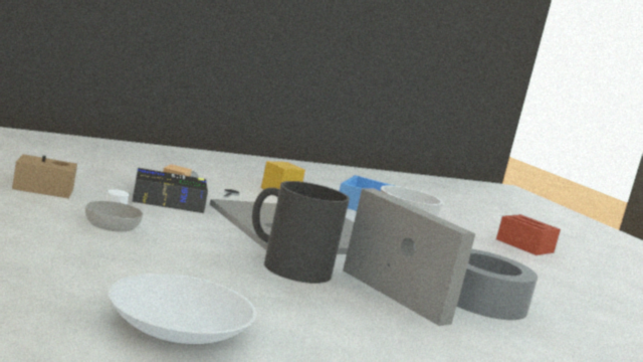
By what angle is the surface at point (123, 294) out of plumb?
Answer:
Approx. 43 degrees
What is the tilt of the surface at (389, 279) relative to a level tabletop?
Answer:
Approx. 90 degrees
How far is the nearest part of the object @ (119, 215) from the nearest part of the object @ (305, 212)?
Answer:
Approx. 13 centimeters
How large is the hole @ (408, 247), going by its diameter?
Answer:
Approx. 2 centimeters
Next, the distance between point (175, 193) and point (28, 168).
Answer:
Approx. 19 centimeters
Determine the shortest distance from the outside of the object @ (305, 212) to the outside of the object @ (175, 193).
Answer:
Approx. 14 centimeters
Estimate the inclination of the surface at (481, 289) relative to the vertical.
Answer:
Approx. 0 degrees
